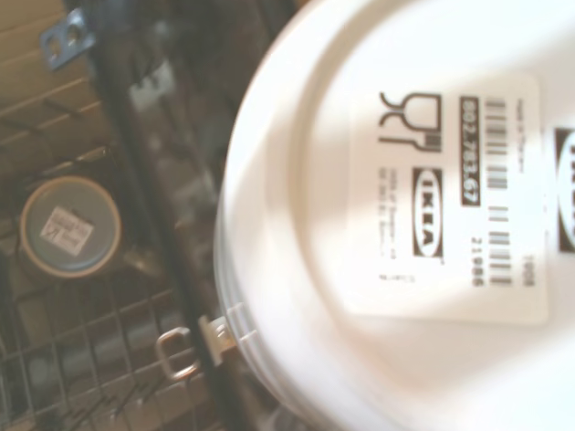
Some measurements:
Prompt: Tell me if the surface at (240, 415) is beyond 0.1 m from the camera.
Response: Yep.

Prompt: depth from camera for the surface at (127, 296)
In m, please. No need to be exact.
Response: Roughly 0.51 m.

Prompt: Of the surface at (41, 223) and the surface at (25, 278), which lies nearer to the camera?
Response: The surface at (41, 223).

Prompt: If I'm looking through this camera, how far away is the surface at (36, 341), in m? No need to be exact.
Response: Roughly 0.50 m.

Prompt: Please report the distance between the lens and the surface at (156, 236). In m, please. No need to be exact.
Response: Roughly 0.29 m.

